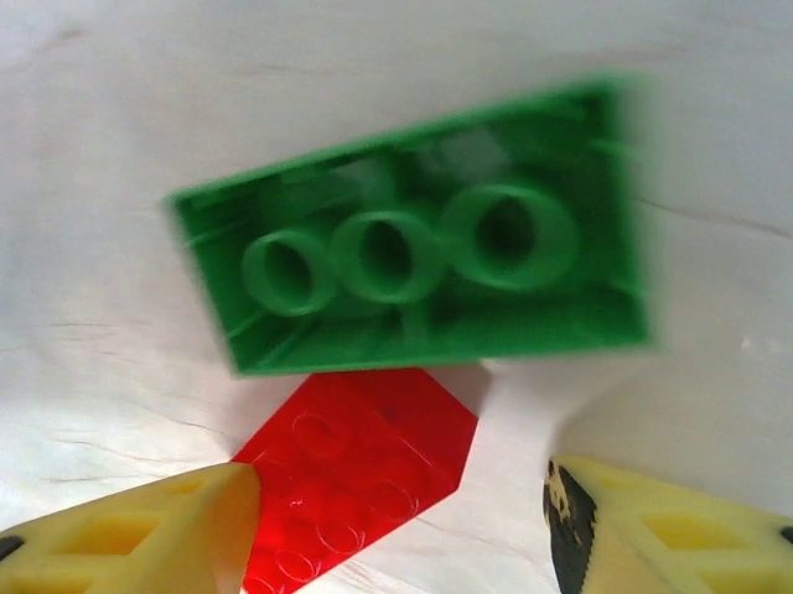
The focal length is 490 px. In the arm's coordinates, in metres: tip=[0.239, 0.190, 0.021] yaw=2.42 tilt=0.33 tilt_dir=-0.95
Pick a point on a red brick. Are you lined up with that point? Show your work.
Red brick: at (359, 464)
Going straight down, the gripper lands at: (398, 482)
Gap right in the image ≈ -0.006 m
Gap up in the image ≈ 0.005 m
Image right, in the arm's axes = (cos(yaw), sin(yaw)) = (cos(2.42), sin(2.42)) = (-0.751, 0.661)
Image up, in the arm's axes = (-sin(yaw), cos(yaw)) = (-0.661, -0.751)
Move = gap right * image right + gap up * image up = -0.006 * (-0.751, 0.661) + 0.005 * (-0.661, -0.751) = (0.001, -0.008) m
New position = tip + move = (0.239, 0.190) + (0.001, -0.008) = (0.240, 0.182) m
Distance to move = sqrt(0.001^2 + (-0.008)^2) = 0.008 m
Lined up (within 0.02 m)? 0.008 < 0.02, so yes
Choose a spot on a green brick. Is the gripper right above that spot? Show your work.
Green brick: at (421, 272)
Going straight down, the gripper lands at: (398, 482)
Gap right in the image ≈ 0.006 m
Gap up in the image ≈ 0.045 m
Image right, in the arm's axes = (cos(yaw), sin(yaw)) = (cos(2.42), sin(2.42)) = (-0.751, 0.661)
Image up, in the arm's axes = (-sin(yaw), cos(yaw)) = (-0.661, -0.751)
Move = gap right * image right + gap up * image up = 0.006 * (-0.751, 0.661) + 0.045 * (-0.661, -0.751) = (-0.034, -0.030) m
New position = tip + move = (0.239, 0.190) + (-0.034, -0.030) = (0.205, 0.160) m
Distance to move = sqrt((-0.034)^2 + (-0.030)^2) = 0.045 m
Lined up (within 0.02 m)? 0.045 >= 0.02, so no
